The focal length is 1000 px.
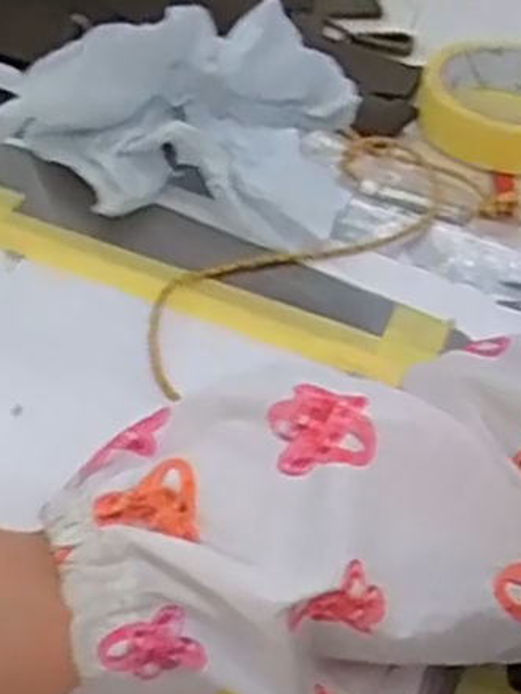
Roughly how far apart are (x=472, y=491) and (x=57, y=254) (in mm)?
245

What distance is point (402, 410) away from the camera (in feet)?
0.94

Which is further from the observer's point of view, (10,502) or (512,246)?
(512,246)

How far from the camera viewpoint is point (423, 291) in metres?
0.47

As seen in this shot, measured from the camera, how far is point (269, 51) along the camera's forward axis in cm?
46.4

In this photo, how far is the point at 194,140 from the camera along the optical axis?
455mm

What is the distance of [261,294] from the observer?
45.1 centimetres

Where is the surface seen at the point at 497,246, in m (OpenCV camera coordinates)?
(0.111, -0.047, 0.497)

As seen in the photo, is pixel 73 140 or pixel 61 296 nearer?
pixel 61 296

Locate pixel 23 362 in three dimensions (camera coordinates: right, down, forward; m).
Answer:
(-0.099, 0.007, 0.410)

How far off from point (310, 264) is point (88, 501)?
21.5cm

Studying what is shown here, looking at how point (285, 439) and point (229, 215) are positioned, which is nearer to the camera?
point (285, 439)

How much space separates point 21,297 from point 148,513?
7.20 inches

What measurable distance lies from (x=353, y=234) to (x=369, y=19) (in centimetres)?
22.2

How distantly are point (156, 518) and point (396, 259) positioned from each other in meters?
0.23

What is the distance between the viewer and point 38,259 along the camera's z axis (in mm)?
455

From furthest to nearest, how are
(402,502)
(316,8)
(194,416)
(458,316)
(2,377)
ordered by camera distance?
(316,8) > (458,316) > (2,377) > (194,416) > (402,502)

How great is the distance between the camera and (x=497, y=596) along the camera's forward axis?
28.0 cm

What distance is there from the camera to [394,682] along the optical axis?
31.0 centimetres

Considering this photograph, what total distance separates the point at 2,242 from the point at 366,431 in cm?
24.4

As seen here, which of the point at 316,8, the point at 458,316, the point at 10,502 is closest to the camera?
the point at 10,502

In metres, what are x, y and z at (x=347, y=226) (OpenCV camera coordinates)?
(0.040, -0.057, 0.489)

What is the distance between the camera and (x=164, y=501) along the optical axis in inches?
11.13
